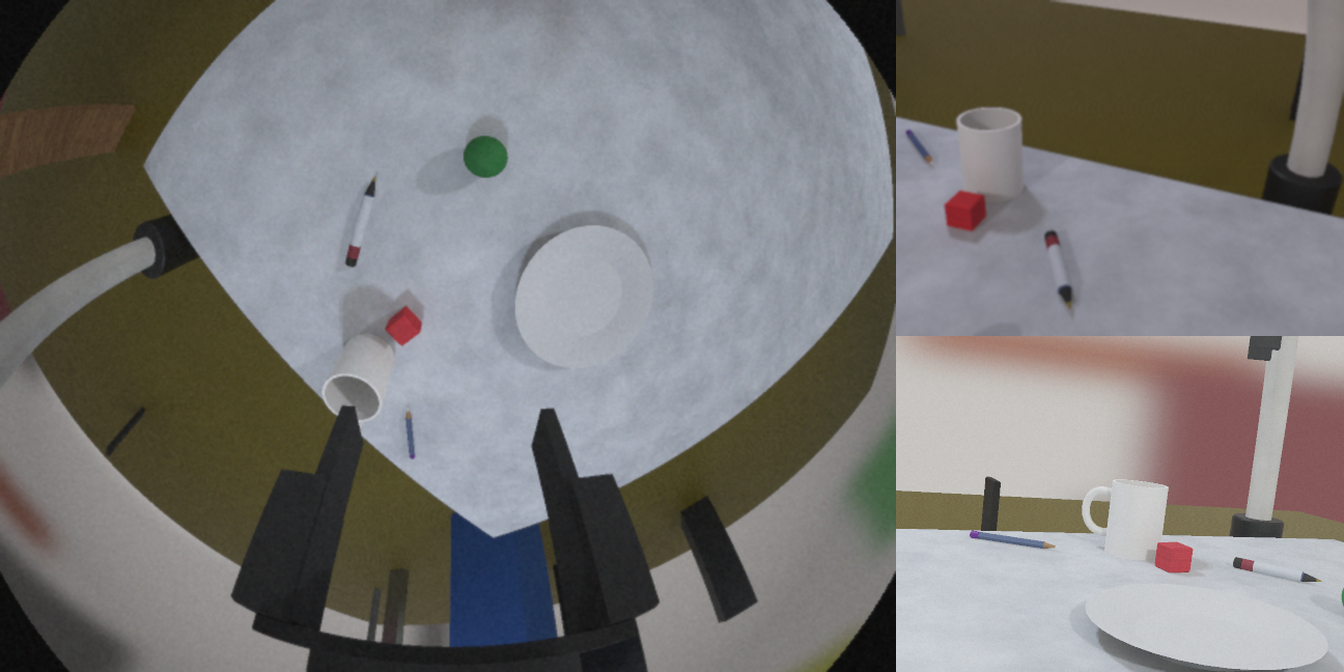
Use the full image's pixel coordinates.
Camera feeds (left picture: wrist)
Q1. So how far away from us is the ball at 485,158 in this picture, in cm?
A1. Roughly 25 cm.

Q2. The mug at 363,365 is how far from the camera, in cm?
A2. Roughly 33 cm.

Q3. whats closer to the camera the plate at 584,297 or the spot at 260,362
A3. The plate at 584,297.

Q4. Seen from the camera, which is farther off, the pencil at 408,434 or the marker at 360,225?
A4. The pencil.

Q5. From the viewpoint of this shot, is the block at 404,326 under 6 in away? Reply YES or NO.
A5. NO.

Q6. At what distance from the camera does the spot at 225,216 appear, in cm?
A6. Roughly 31 cm.

